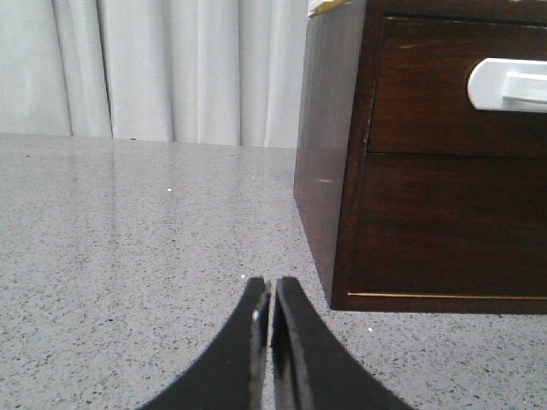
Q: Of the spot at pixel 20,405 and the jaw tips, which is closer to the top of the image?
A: The jaw tips.
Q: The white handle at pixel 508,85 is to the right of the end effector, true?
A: Yep.
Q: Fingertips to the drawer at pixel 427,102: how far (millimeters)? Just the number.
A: 189
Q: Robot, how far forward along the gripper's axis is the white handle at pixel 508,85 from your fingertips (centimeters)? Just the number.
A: 15.2
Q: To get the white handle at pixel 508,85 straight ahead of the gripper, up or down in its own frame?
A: up
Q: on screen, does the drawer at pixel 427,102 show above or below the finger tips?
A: Above.
